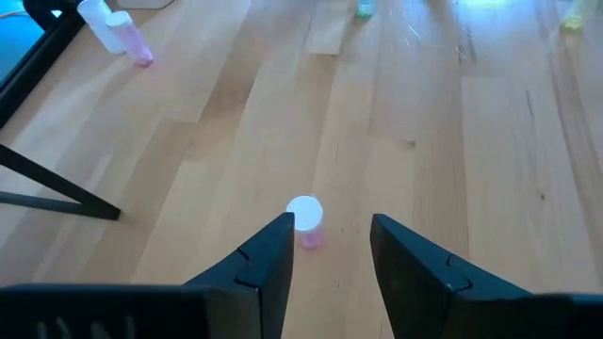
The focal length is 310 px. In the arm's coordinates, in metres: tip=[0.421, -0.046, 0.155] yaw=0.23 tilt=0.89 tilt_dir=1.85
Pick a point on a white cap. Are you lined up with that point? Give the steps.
White cap: pixel (303, 221)
Where the gripper would land if it went straight down: (328, 298)
Error right in the picture ≈ -0.016 m
Error up in the picture ≈ 0.042 m
Picture right, in the arm's axes = (cos(yaw), sin(yaw)) = (cos(0.23), sin(0.23)) = (0.974, 0.228)
Picture up, in the arm's axes = (-sin(yaw), cos(yaw)) = (-0.228, 0.974)
Move = error right × picture right + error up × picture up = -0.016 × (0.974, 0.228) + 0.042 × (-0.228, 0.974) = (-0.025, 0.037) m
New position = tip + move = (0.421, -0.046) + (-0.025, 0.037) = (0.396, -0.009) m
Length of the move = √((-0.025)² + 0.037²) = 0.045 m
Lined up (within 0.02 m)? 0.045 ≥ 0.02, so no
